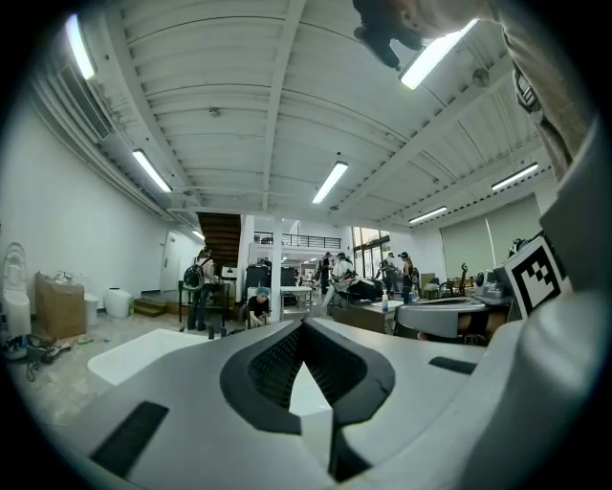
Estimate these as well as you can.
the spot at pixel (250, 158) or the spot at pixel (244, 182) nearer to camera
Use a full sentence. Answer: Between the spot at pixel (250, 158) and the spot at pixel (244, 182), the one that comes first in depth is the spot at pixel (250, 158).
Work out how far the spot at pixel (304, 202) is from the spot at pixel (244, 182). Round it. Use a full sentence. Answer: Taking depth into account, the spot at pixel (304, 202) and the spot at pixel (244, 182) are 1.6 metres apart.
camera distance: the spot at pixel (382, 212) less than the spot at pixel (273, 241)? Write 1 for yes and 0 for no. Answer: 0
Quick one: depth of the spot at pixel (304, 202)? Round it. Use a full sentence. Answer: The camera depth at the spot at pixel (304, 202) is 3.7 metres.
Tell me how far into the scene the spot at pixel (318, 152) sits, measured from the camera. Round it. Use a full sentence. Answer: The distance from the camera to the spot at pixel (318, 152) is 2.1 metres.
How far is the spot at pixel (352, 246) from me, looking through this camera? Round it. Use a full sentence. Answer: From the lens, the spot at pixel (352, 246) is about 5.9 metres away.
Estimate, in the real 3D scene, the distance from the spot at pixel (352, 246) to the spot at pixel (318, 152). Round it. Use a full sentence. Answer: From the spot at pixel (352, 246) to the spot at pixel (318, 152) it is 4.5 metres.
